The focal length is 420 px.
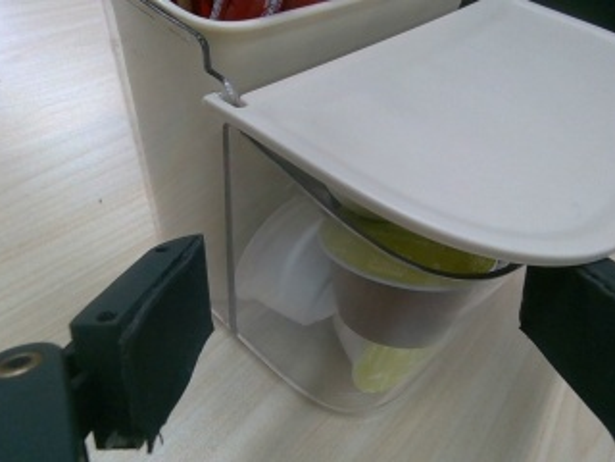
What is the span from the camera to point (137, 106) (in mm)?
139

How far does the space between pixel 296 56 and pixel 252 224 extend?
5.5 cm

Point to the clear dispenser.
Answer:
[321,326]

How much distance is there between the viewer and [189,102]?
0.366 feet

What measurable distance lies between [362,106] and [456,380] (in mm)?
153

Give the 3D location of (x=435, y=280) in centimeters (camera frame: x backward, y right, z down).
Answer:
(-10.4, 3.2, 1.2)

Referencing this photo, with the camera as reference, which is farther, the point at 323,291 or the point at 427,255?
the point at 323,291

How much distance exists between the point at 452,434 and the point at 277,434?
0.246 ft

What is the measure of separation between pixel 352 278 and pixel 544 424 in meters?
0.14

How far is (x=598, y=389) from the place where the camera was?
2.84 inches

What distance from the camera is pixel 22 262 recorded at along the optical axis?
20.0 centimetres

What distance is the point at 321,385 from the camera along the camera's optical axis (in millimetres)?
179

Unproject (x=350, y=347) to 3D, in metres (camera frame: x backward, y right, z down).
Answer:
(-0.167, 0.018, 0.047)

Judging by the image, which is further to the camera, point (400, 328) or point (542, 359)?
point (542, 359)

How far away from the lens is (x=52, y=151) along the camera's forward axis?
9.86 inches

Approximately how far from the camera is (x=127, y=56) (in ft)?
0.41

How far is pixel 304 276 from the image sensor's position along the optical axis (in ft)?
0.48

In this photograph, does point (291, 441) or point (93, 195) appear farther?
point (93, 195)
